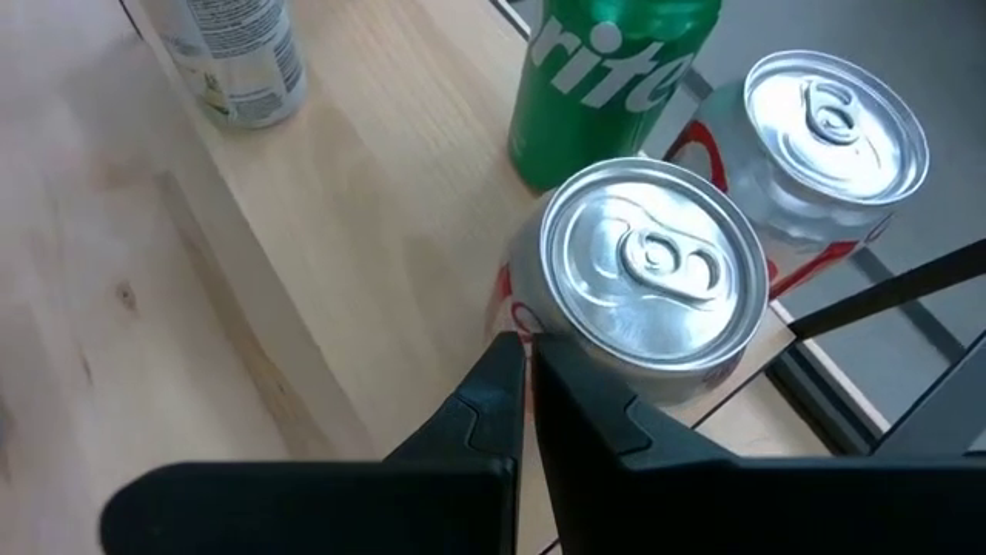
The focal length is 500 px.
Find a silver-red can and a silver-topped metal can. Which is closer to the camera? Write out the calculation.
Silver-red can: at (803, 137), depth ≈ 13.5 cm
Silver-topped metal can: at (632, 276), depth ≈ 11.4 cm
Comparison: 11.4 < 13.5
Closer: silver-topped metal can
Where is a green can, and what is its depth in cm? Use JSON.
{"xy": [613, 47], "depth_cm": 17.0}
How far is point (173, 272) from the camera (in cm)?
27.2
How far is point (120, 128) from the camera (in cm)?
30.6
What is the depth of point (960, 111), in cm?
163.0
